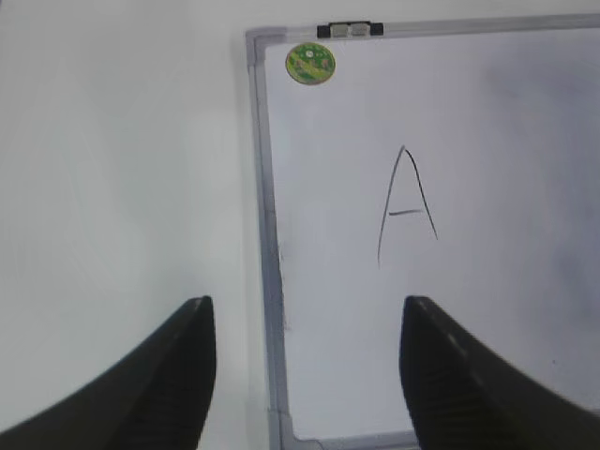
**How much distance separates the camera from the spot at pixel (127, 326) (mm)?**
Roughly 428 millimeters

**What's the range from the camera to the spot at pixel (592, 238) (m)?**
Roughly 0.466 meters

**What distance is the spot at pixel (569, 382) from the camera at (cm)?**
Roughly 41.8 centimeters

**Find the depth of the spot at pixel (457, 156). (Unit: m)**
Roughly 0.492 meters

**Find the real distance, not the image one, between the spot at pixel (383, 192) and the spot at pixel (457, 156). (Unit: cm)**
Roughly 9.2 centimeters

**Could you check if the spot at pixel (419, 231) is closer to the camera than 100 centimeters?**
Yes

